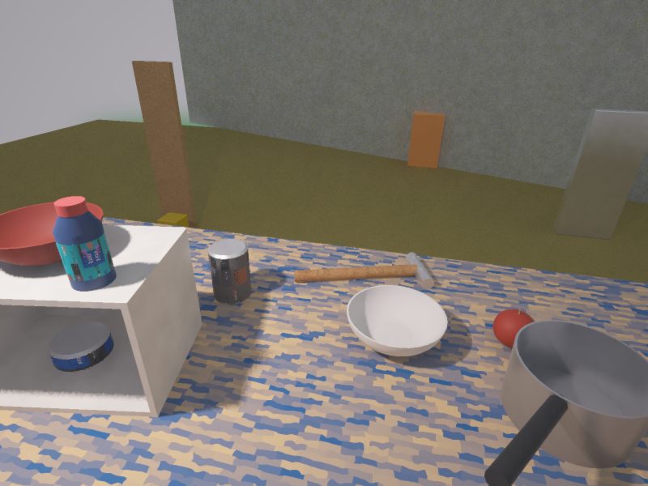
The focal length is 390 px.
> Which sits closer to the camera, the hammer at 370,272 or the pot at 581,380, in this frame? Format: JSON
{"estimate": "pot"}
> How far apart, point to point, are the bottle at 83,245 and the pot at 581,380 in inches? Format: JSON
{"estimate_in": 28.2}
> How much distance separates the camera from the bottle at 83,245 in inches? Format: JSON
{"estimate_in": 17.2}
> Which one is closer to the lens, pixel 62,297 or pixel 613,334, in this image? Format: JSON
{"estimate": "pixel 62,297"}
